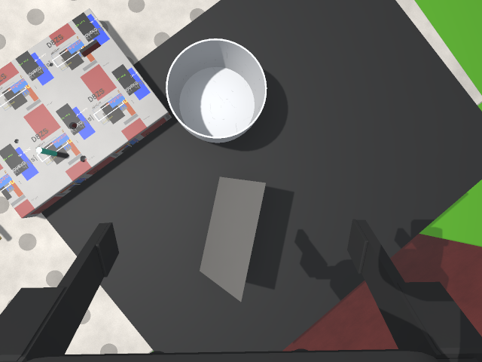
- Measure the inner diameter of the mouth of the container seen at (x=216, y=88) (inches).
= 4.1
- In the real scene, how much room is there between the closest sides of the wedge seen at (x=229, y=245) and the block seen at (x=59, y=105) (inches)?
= 3.8
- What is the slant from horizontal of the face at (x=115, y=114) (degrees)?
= 0
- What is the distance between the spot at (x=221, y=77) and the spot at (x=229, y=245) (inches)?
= 8.3
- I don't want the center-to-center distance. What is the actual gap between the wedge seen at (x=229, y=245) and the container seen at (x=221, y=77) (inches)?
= 1.7
